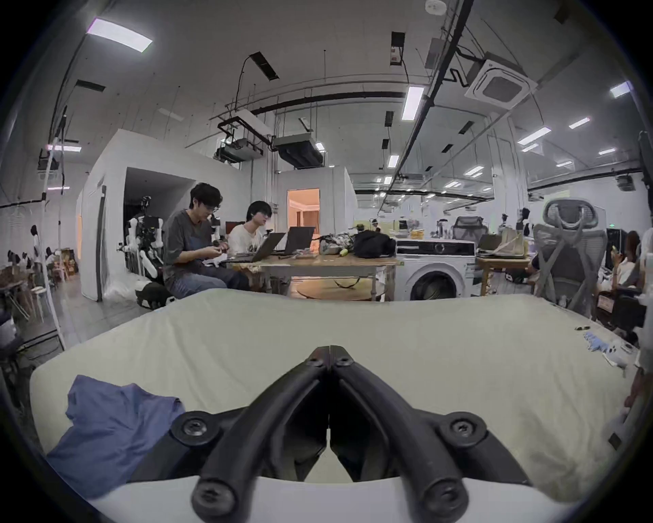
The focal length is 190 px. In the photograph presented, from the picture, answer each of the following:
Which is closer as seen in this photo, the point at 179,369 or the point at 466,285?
the point at 179,369

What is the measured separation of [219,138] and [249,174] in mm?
1567

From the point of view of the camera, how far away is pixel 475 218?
1925 mm

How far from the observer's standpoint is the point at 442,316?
658 mm

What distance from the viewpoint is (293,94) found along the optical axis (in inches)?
151.14

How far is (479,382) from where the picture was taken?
0.914 feet

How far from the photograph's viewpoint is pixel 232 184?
507.9 cm

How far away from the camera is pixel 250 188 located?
5.659 m

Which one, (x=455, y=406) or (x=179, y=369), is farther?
(x=179, y=369)

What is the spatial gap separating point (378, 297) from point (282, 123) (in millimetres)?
6427

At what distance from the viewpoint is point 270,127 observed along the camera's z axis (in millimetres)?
4875

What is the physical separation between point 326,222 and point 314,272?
5.048 m

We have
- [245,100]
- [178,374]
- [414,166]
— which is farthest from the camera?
[414,166]

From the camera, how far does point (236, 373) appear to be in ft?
1.183

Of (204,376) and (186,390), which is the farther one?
(204,376)

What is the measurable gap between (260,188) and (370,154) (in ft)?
15.152

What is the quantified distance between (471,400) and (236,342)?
598 mm

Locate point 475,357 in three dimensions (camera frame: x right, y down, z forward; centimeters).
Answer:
(39.0, 24.8, 36.9)

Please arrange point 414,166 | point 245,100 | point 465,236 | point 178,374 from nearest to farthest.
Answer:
point 178,374
point 465,236
point 245,100
point 414,166

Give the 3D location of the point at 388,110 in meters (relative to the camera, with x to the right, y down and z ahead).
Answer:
(2.035, -4.982, 4.867)

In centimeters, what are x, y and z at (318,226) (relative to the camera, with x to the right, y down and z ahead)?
(-25.7, -116.1, 618.3)

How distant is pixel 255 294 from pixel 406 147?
21.343ft

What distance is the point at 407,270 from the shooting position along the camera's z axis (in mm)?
1170
